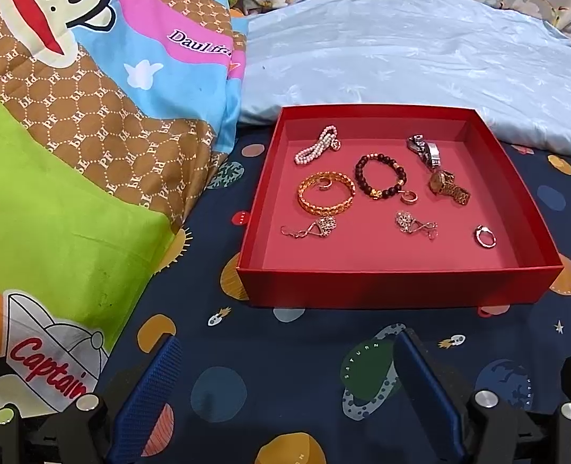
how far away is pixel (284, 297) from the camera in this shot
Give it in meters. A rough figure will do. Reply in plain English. In camera coordinates, pixel (284, 297) has a depth of 0.23m.
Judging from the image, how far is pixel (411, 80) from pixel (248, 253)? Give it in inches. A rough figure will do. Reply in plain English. The distance of pixel (411, 80) from pixel (248, 253) is about 15in.
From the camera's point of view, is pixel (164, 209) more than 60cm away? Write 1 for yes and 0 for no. 0
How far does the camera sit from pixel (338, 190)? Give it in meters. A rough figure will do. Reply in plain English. The distance from the camera to pixel (338, 190) is 0.33m.
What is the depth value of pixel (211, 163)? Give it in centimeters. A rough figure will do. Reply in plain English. The camera sees pixel (211, 163) at a depth of 40cm.
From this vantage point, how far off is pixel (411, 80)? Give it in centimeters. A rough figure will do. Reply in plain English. Pixel (411, 80) sits 42cm from the camera.
